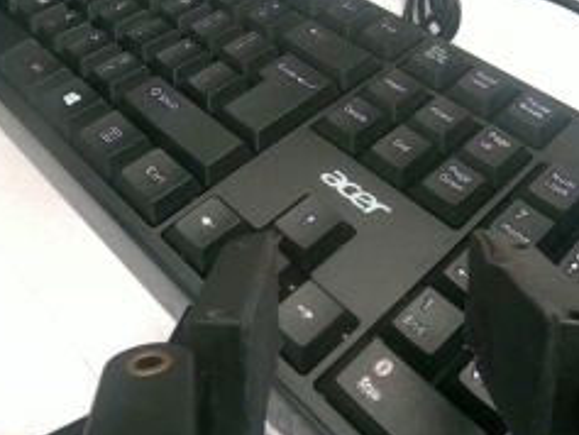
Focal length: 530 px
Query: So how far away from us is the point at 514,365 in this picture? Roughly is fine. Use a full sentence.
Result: The distance from the camera to the point at 514,365 is 8 cm.
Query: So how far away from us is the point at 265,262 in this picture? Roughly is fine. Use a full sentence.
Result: The distance from the camera to the point at 265,262 is 9 cm.
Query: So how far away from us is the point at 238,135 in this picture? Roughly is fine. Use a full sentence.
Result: The distance from the camera to the point at 238,135 is 17 cm.
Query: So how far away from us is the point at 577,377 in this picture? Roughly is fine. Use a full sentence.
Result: The distance from the camera to the point at 577,377 is 7 cm.
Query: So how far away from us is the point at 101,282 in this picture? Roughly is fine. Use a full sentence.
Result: The distance from the camera to the point at 101,282 is 16 cm.
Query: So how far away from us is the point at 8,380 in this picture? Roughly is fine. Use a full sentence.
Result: The distance from the camera to the point at 8,380 is 14 cm.
